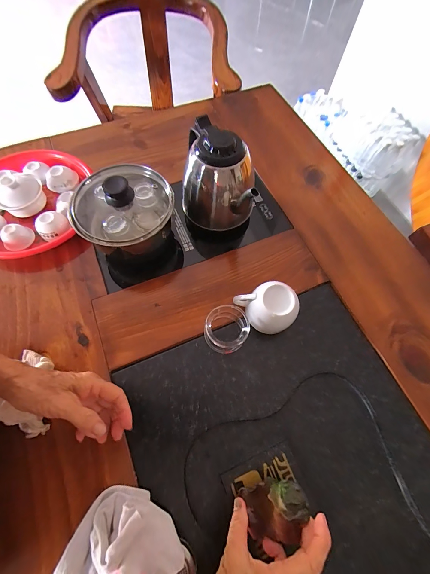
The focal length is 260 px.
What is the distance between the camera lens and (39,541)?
1.007 ft

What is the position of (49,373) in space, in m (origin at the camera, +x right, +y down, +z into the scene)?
(-0.186, 0.098, 0.289)

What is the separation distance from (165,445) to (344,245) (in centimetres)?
46.1

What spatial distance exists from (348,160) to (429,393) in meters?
1.380

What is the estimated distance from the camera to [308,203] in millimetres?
543

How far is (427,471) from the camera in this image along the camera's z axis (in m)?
0.344

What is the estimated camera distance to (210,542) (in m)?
0.317

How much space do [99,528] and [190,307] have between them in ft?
0.959

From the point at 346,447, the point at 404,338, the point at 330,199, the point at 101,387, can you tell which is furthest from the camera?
the point at 330,199

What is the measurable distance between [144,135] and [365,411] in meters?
0.711

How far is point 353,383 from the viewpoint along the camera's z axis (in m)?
0.393

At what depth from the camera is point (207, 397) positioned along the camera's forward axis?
1.244ft

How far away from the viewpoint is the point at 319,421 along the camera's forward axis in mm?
378

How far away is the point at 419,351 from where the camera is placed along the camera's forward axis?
1.341ft

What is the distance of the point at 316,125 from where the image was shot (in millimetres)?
1585

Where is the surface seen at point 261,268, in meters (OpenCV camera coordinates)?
(0.084, -0.034, 0.467)

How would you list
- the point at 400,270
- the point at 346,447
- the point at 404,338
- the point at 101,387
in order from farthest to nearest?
the point at 400,270 → the point at 404,338 → the point at 346,447 → the point at 101,387

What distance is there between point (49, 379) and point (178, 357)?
17.3 cm

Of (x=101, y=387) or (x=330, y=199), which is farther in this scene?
(x=330, y=199)

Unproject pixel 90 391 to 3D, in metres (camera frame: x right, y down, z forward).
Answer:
(-0.147, 0.124, 0.303)

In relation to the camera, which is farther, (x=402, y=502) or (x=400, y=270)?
(x=400, y=270)

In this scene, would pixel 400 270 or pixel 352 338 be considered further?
pixel 400 270

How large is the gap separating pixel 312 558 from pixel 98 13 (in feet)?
5.126
